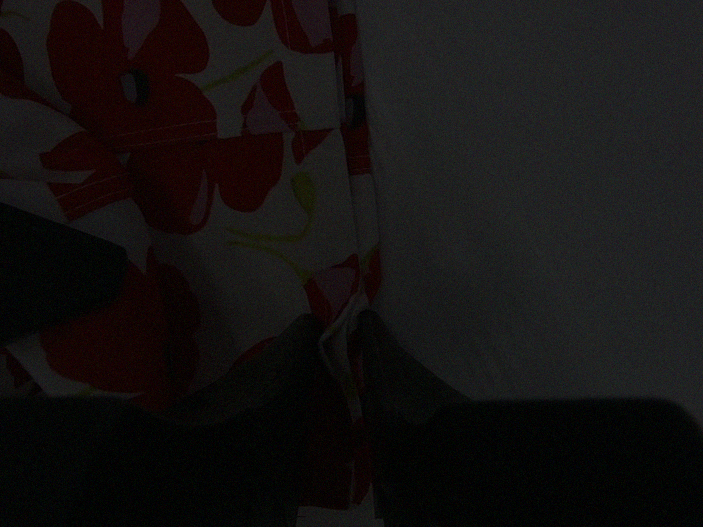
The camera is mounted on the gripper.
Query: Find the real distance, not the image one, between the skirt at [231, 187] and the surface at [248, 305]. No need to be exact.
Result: 0.04 m
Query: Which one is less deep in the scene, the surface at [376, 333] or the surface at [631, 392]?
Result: the surface at [376, 333]
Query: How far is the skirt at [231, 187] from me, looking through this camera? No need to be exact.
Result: 0.13 m
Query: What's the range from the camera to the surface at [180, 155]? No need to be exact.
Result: 0.13 m
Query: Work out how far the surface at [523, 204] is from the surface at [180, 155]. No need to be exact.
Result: 0.11 m
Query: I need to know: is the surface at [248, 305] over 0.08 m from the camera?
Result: yes
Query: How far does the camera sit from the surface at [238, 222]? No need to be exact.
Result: 0.14 m
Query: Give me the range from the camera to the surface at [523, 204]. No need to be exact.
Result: 0.14 m
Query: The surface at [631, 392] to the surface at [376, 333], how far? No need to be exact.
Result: 0.09 m
